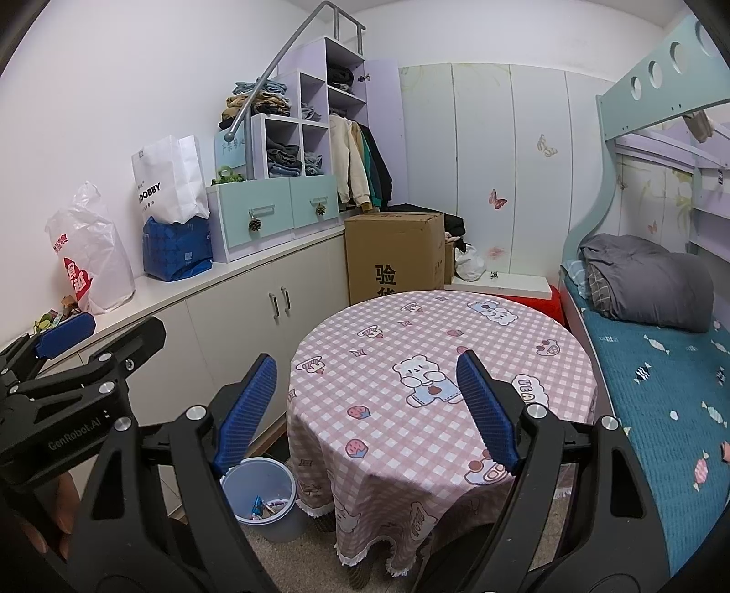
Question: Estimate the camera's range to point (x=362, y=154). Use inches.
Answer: Point (x=362, y=154) sits about 60.0 in away.

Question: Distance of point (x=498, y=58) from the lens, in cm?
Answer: I'd estimate 129.5 cm.

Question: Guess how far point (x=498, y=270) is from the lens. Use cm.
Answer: About 181.5 cm from the camera.

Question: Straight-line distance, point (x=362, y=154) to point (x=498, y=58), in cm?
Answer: Roughly 122.0 cm in a straight line.

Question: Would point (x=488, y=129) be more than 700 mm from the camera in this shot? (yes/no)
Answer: yes

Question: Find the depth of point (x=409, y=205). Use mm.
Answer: Approximately 1834 mm.

